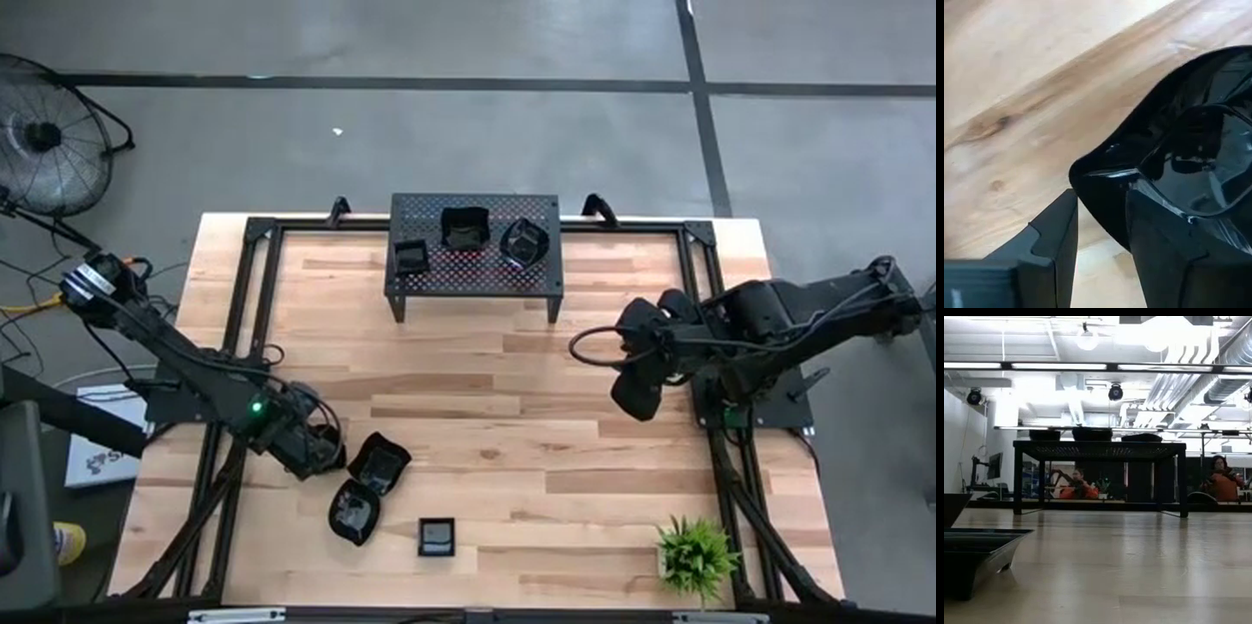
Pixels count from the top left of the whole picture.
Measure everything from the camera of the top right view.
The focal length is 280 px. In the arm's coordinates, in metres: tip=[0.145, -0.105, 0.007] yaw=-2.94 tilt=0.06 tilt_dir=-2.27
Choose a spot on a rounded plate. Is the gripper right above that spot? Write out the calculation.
Rounded plate: pixel (1216, 162)
Spot straight below the gripper: (1101, 188)
Offset right in the image ≈ 0.041 m
Offset up in the image ≈ 0.016 m
Image right, in the arm's axes = (cos(yaw), sin(yaw)) = (cos(-2.94), sin(-2.94)) = (-0.980, -0.200)
Image up, in the arm's axes = (-sin(yaw), cos(yaw)) = (0.200, -0.980)
Move = offset right · image right + offset up · image up = 0.041 · (-0.980, -0.200) + 0.016 · (0.200, -0.980) = (-0.037, -0.024) m
New position = tip + move = (0.145, -0.105) + (-0.037, -0.024) = (0.108, -0.129) m
Length of the move = √((-0.037)² + (-0.024)²) = 0.044 m
Lined up (within 0.02 m)? 0.044 ≥ 0.02, so no
